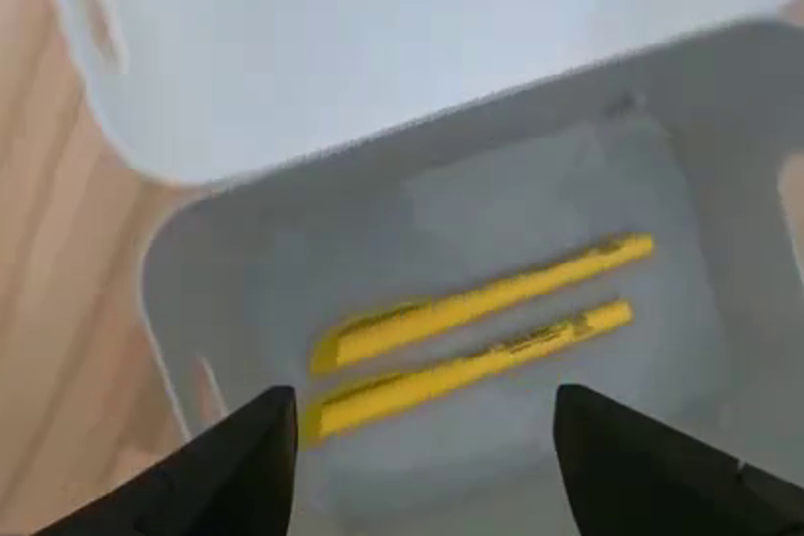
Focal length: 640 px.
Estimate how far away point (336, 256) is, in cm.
24.1
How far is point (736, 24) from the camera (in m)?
0.16
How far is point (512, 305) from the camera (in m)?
0.24
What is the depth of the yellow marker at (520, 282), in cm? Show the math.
Actual size ≈ 13.6 cm
Edge pixels: (312, 355), (651, 237)
Apparent size = √((651 - 312)² + (355 - 237)²) = 359 px
Depth = focal length · actual size / apparent size = 640 · 13.6 / 359 = 24.2 cm
